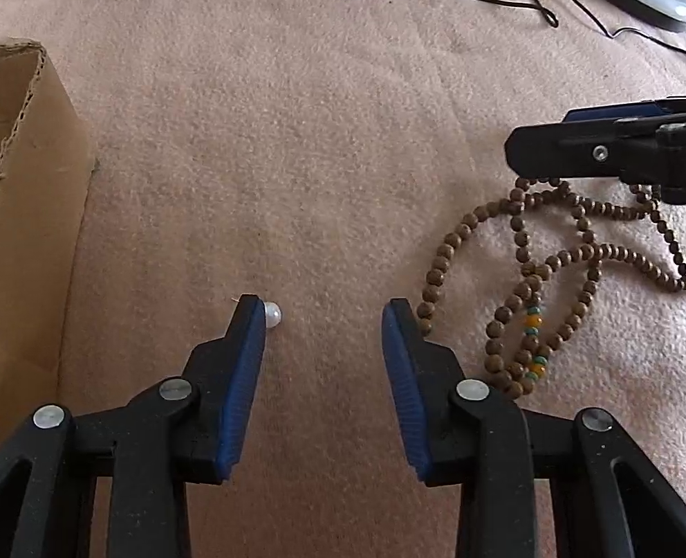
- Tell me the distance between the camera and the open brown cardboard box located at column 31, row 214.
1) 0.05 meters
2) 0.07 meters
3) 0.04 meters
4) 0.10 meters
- 4)
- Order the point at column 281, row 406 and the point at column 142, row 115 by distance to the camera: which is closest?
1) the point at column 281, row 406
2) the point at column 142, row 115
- 1)
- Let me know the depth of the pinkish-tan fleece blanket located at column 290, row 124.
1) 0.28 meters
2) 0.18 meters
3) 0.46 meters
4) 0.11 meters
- 2)
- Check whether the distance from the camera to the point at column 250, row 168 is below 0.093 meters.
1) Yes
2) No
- 2)
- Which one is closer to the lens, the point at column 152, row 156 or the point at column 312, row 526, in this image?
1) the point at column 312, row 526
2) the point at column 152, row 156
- 1)
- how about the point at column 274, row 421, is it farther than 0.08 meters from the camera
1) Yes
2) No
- 1)
